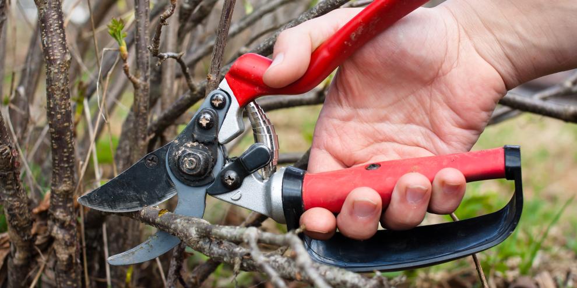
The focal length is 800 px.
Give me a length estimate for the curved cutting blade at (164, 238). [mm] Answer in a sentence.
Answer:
I make the curved cutting blade at (164, 238) about 64 millimeters.
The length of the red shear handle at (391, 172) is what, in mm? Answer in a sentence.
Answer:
It measures roughly 86 millimeters.
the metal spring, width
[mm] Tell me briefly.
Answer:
About 10 millimeters.
